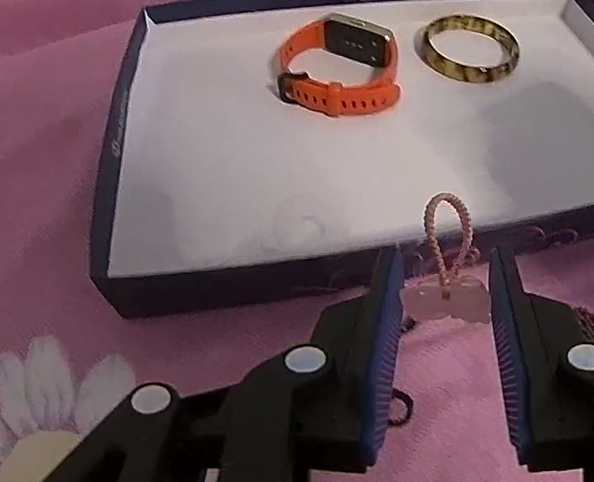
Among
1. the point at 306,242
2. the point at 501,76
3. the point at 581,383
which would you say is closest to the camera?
the point at 581,383

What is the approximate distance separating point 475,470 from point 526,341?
0.103 metres

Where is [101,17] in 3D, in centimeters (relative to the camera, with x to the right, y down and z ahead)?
(-15.3, -15.1, 33.6)

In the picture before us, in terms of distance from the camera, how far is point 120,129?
0.233 meters

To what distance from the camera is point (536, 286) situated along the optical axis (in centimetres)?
19.9

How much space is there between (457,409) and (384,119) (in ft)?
0.493

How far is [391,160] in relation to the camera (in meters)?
0.241

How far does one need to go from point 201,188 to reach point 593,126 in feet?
0.696

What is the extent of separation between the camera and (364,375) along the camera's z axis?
86mm

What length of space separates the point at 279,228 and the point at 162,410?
14.9cm

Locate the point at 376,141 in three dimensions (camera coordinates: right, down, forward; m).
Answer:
(0.039, -0.049, 0.249)

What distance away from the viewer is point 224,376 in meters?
0.189

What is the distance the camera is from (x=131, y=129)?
25.3cm

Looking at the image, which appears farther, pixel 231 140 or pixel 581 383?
pixel 231 140

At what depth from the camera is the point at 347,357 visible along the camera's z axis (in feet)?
0.297

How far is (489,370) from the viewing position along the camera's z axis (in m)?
0.181

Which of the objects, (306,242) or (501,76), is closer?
(306,242)

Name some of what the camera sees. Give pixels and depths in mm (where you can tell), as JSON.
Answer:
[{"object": "dark blue tray", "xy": [238, 291], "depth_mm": 194}, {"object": "orange watch", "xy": [338, 69]}, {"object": "tortoiseshell bangle", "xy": [469, 48]}, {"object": "pink butterfly charm", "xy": [444, 303], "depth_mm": 118}]
